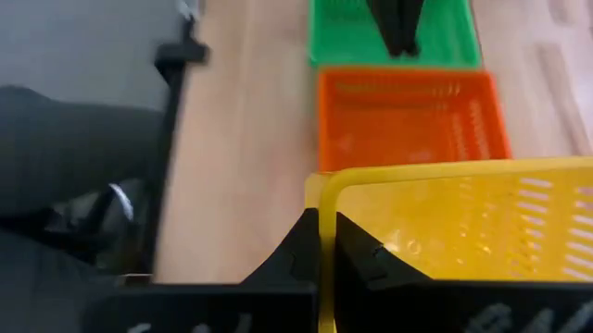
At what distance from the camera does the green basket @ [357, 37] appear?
About 34.7 centimetres
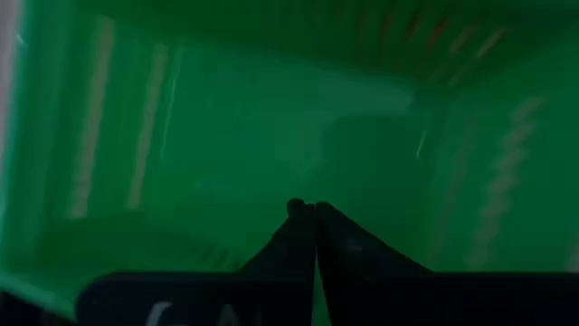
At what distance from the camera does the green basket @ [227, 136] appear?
About 15.5 centimetres
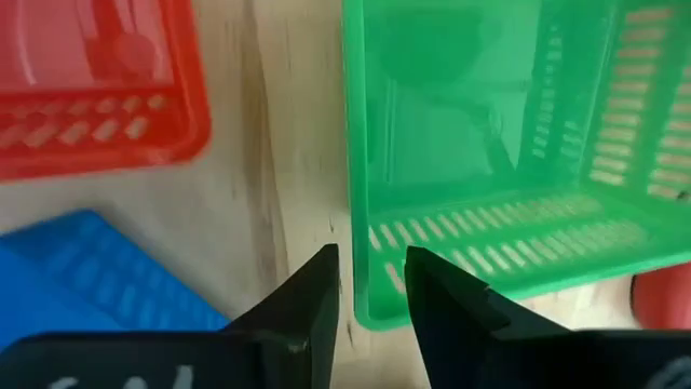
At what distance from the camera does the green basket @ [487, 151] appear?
About 17.4 centimetres
